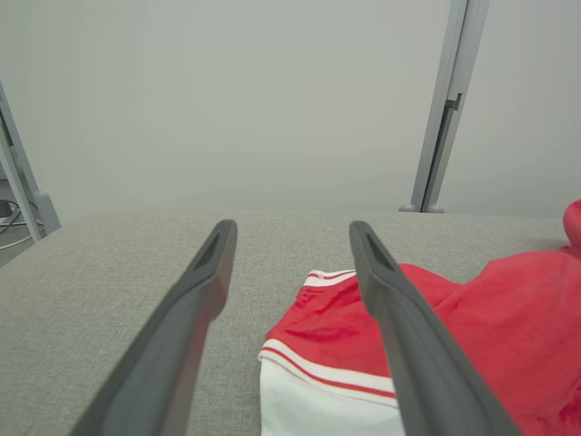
Operator: closest to cam between the surface at column 565, row 102 and the garment located at column 521, row 327?
Robot: The garment located at column 521, row 327
Operator: closest to cam between the surface at column 574, row 359 and the surface at column 196, row 143?
Robot: The surface at column 574, row 359
Operator: closest to cam between the surface at column 555, row 135 and the surface at column 430, row 323?
Robot: The surface at column 430, row 323
Operator: closest to cam between the surface at column 301, row 336 and the surface at column 281, row 244?
Robot: The surface at column 301, row 336
Operator: What is the direct line distance between the garment located at column 521, row 327 and the surface at column 196, row 143?
Robot: 0.70 m
